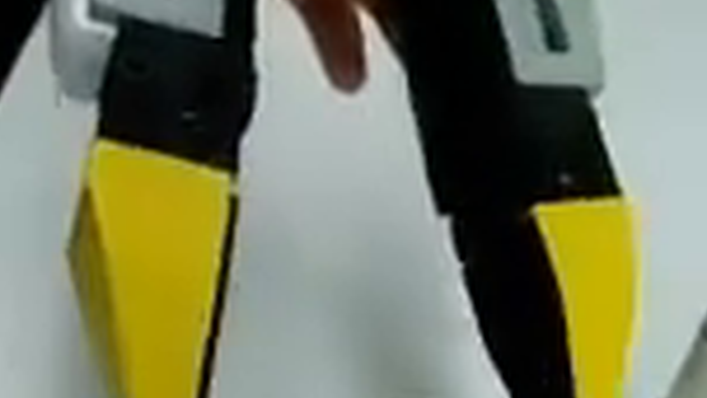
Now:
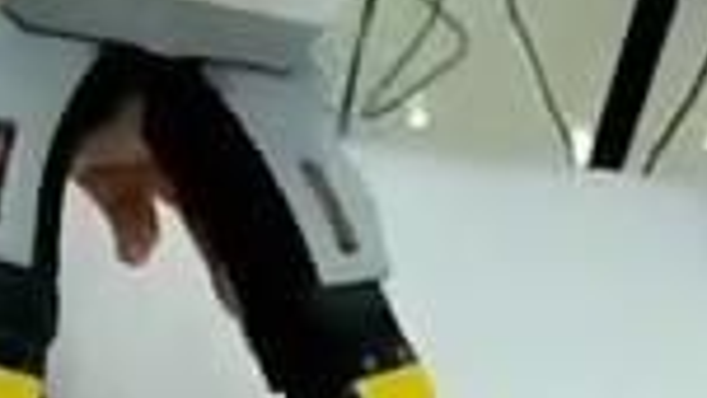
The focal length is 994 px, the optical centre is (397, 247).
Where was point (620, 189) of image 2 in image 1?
out of view
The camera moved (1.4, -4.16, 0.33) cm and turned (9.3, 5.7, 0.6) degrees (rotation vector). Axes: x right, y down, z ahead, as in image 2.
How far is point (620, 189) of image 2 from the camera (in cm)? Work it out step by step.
In image 1: out of view, so can't triangulate
Depth ≈ 57.5 cm
